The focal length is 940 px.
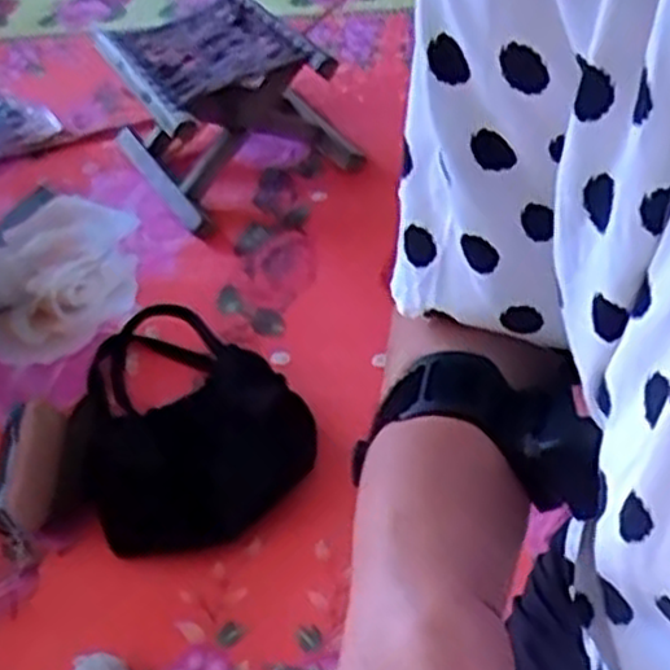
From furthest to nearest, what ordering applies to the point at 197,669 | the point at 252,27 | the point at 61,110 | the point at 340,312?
the point at 61,110 → the point at 252,27 → the point at 340,312 → the point at 197,669

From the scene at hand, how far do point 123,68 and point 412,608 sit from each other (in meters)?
1.079

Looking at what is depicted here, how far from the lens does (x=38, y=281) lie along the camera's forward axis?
1.153 meters

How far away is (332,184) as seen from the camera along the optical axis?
1.235m

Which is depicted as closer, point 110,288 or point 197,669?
point 197,669

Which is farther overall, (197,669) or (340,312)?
(340,312)

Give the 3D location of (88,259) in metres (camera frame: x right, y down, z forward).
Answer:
(-0.308, -0.094, 1.192)

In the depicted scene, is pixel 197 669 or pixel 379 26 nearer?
pixel 197 669

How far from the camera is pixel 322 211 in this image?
3.914ft

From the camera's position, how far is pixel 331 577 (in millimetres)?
827

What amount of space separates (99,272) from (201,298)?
18.1cm

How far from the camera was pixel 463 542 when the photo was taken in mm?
287

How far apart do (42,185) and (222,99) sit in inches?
12.45

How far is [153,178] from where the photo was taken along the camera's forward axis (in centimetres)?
126.2

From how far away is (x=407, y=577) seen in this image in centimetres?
27.5

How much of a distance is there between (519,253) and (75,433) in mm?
684

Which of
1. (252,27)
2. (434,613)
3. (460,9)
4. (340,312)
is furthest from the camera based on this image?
(252,27)

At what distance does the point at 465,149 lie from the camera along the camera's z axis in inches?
12.81

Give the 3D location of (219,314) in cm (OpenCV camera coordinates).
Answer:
(-13.0, -2.3, 106.4)

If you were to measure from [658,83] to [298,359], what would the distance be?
80.9 cm

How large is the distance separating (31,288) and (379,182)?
46.6cm

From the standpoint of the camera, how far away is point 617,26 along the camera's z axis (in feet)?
0.770

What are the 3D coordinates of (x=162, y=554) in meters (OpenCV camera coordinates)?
(-0.158, 0.201, 0.857)
